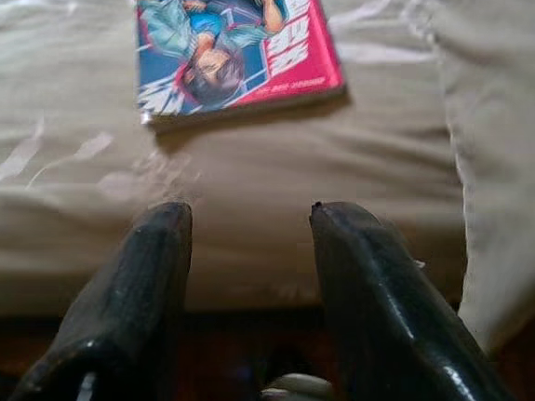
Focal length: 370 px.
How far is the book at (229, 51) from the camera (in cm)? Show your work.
True size ≈ 14.0 cm
Opposite edges: (137, 53), (334, 49)
Size in the image = √((334 - 137)² + (53 - 49)²) = 197 px
Depth = focal length × true size / size in the image = 370 × 14.0 / 197 = 26.3 cm
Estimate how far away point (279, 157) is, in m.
0.230
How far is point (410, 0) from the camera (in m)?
0.240
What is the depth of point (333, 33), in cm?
24.6
